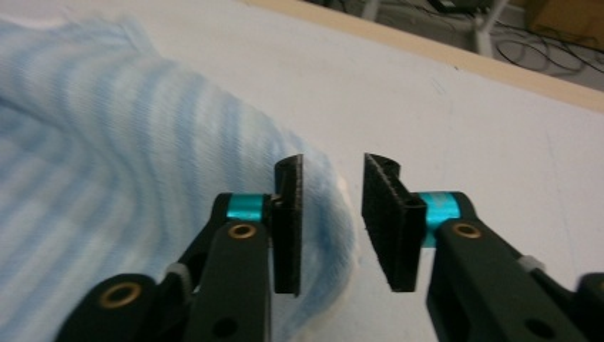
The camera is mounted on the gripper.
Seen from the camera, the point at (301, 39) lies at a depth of 266 mm.
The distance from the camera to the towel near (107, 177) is 156 mm.
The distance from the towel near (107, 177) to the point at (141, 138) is 37 mm.
